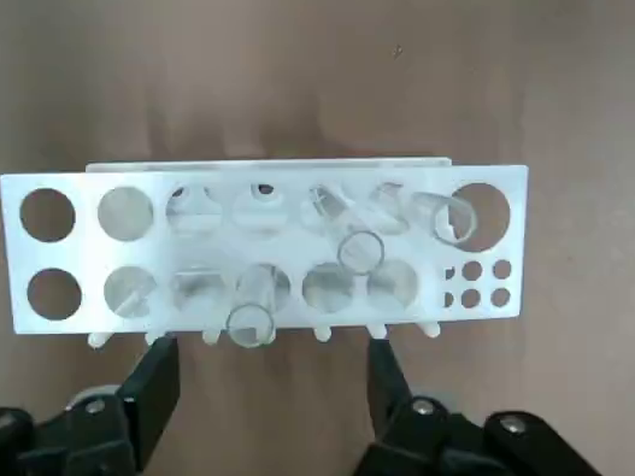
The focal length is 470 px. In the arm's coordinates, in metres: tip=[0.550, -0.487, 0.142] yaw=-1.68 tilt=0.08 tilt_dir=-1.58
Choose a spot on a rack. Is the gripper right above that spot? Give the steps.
Rack: at (260, 248)
Spot straight below the gripper: (274, 322)
Error right in the image ≈ -0.005 m
Error up in the image ≈ 0.028 m
Image right, in the arm's axes = (cos(yaw), sin(yaw)) = (cos(-1.68), sin(-1.68)) = (-0.109, -0.994)
Image up, in the arm's axes = (-sin(yaw), cos(yaw)) = (0.994, -0.109)
Move = error right × image right + error up × image up = -0.005 × (-0.109, -0.994) + 0.028 × (0.994, -0.109) = (0.028, 0.002) m
Goal = tip + move = (0.550, -0.487) + (0.028, 0.002) = (0.578, -0.485) m
Distance to move = √(0.028² + 0.002²) = 0.028 m
Lined up (within 0.02 m)? 0.028 ≥ 0.02, so no
